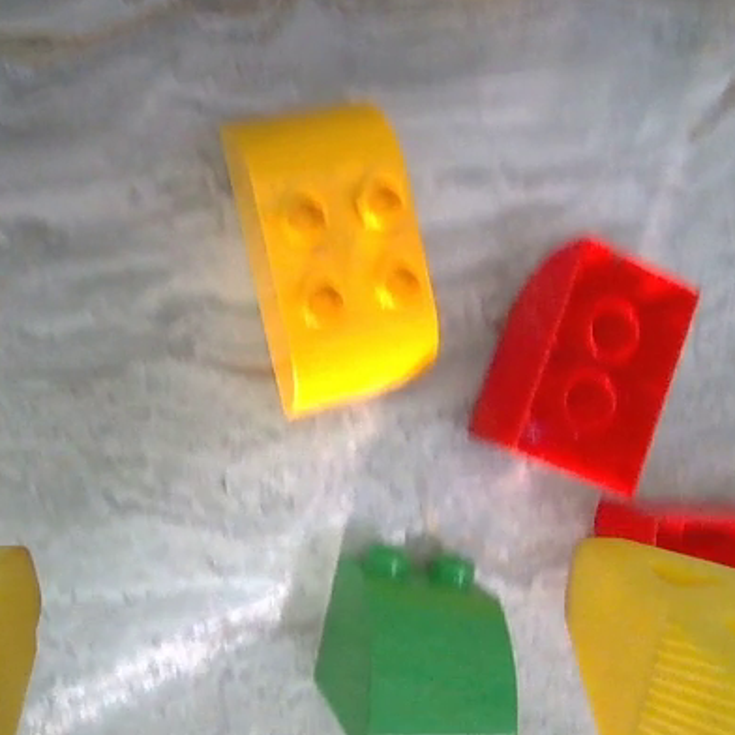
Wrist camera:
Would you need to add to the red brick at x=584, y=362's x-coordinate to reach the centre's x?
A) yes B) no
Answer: B
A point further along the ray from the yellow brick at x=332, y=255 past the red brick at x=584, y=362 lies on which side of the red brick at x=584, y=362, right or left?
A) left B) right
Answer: B
